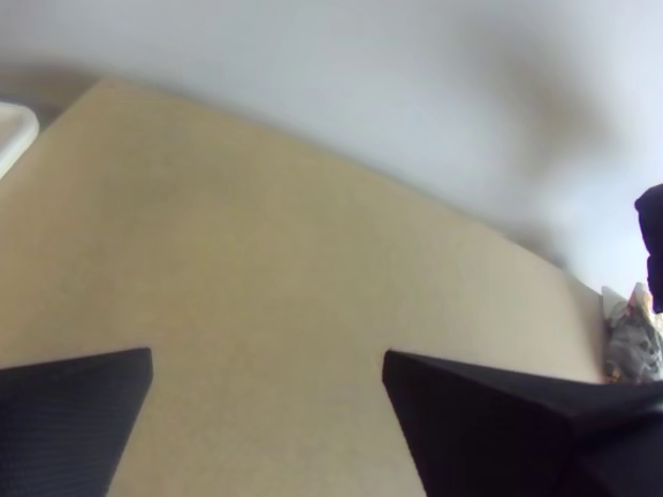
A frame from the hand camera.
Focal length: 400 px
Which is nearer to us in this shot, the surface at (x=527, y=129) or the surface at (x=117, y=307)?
The surface at (x=117, y=307)
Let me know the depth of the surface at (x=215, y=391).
28.5 cm
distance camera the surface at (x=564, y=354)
54.8 cm
